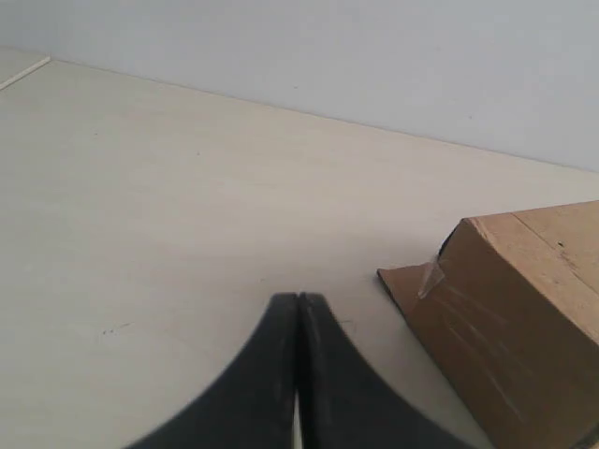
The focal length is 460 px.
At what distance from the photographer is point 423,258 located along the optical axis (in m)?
0.448

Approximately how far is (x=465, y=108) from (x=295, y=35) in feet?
0.863

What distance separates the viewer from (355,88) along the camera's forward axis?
2.172 ft

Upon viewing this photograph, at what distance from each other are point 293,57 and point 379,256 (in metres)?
0.337

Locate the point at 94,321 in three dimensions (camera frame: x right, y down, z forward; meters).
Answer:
(-0.140, 0.082, 0.322)

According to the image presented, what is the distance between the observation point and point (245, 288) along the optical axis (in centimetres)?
37.3

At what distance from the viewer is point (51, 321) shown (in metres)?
0.316

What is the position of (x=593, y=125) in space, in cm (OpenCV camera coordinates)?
(42.0, -11.1, 66.1)

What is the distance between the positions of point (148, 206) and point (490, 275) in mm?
304

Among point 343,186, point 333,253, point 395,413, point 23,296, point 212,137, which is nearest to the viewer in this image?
point 395,413

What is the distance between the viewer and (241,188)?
1.616ft

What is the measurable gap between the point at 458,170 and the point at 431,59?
0.154 metres

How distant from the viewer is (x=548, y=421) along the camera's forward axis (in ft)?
0.848

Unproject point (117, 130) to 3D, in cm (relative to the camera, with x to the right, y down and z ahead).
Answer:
(-21.2, -8.6, 54.6)

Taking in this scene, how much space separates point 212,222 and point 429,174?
0.996ft

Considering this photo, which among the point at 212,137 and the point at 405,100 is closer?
the point at 212,137

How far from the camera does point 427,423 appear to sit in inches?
2.58

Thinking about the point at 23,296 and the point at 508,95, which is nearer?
the point at 23,296

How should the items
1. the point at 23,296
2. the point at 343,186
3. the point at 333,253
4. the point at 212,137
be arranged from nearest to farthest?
the point at 23,296 < the point at 333,253 < the point at 343,186 < the point at 212,137

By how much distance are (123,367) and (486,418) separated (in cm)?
23.6

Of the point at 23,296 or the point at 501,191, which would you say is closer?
the point at 23,296

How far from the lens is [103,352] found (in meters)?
0.304

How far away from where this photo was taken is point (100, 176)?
0.464m
